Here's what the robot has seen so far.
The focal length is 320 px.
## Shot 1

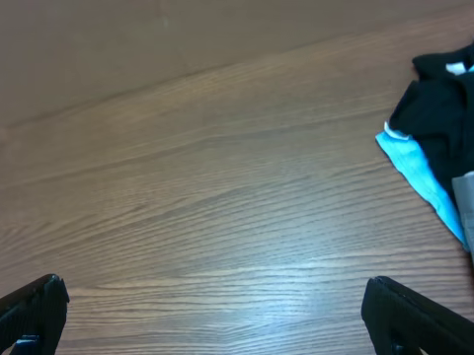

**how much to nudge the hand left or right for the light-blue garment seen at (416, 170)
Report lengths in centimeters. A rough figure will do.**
right 27

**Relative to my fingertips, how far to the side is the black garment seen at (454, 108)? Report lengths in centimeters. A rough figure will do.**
right 30

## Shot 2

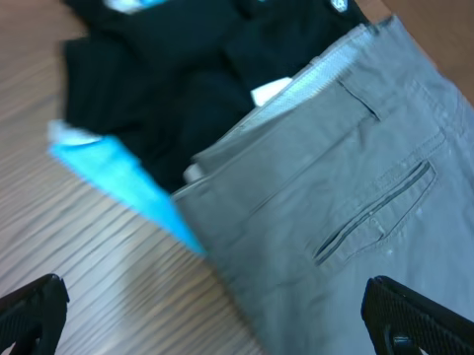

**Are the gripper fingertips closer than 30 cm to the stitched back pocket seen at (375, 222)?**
yes

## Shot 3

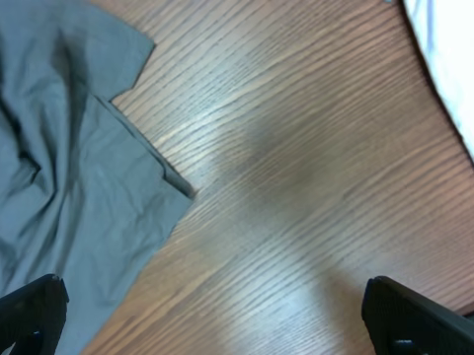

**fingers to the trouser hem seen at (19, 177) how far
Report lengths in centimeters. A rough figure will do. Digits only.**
33

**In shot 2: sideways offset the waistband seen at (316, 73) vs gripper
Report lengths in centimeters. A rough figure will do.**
right 8

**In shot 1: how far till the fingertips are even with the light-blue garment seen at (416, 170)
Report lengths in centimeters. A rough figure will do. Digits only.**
32

